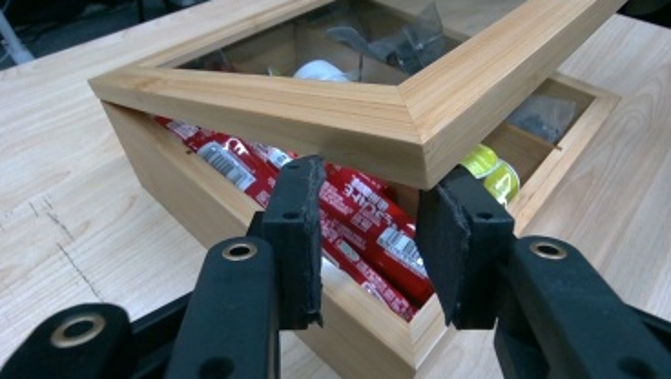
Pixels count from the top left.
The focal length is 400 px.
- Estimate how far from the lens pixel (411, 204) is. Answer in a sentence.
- Pixel (411, 204) appears at a camera distance of 8.2 in.
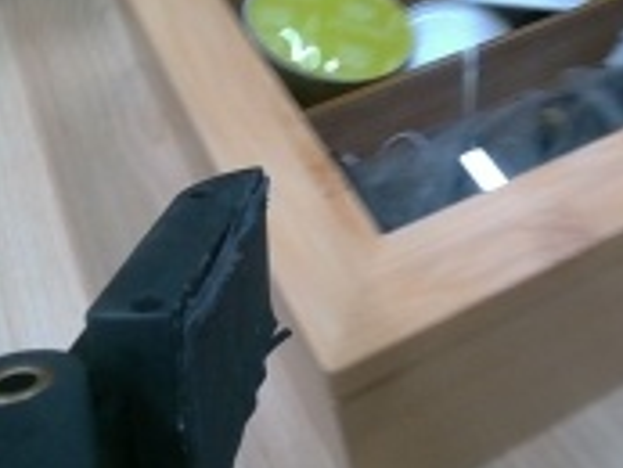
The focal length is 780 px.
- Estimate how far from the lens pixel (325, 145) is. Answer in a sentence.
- Pixel (325, 145) appears at a camera distance of 8.5 in.
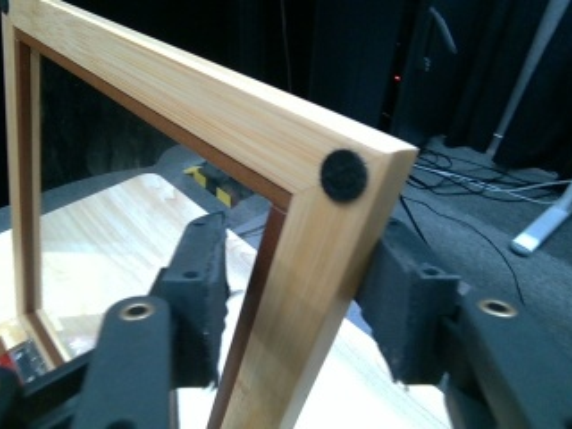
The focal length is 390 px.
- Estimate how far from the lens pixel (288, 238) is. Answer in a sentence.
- Pixel (288, 238) appears at a camera distance of 3.4 in.
